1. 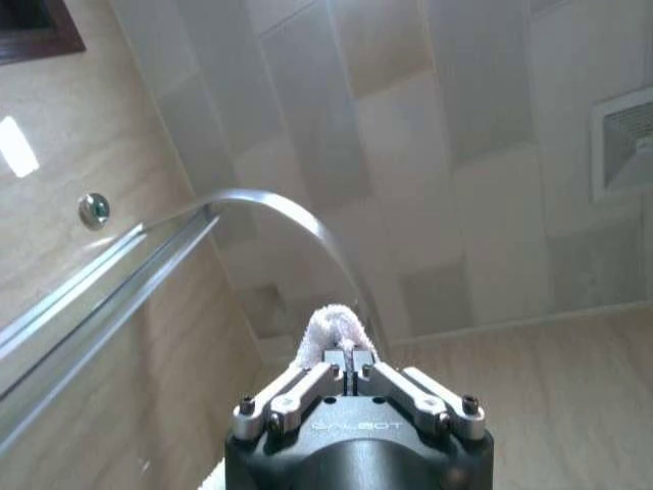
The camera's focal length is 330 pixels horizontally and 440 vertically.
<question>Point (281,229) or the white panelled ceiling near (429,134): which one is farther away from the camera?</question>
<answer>point (281,229)</answer>
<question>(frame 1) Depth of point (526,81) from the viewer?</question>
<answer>99.4 cm</answer>
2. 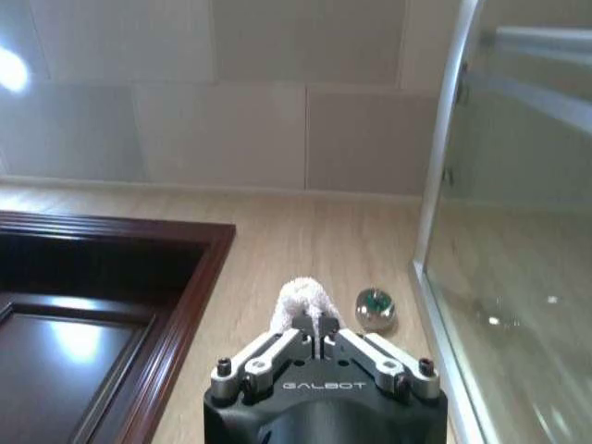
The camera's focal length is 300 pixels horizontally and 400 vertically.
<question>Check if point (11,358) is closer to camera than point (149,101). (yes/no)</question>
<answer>yes</answer>
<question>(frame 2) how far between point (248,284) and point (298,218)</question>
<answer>27.5 cm</answer>
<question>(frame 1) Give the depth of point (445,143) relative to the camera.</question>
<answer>112.1 cm</answer>
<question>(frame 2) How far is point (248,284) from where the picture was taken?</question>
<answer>73.4 cm</answer>
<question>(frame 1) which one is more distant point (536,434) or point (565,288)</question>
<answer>point (565,288)</answer>
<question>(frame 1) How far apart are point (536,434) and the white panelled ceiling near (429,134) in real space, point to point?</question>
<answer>79.7 cm</answer>
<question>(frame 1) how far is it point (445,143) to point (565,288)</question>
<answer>61.7 cm</answer>
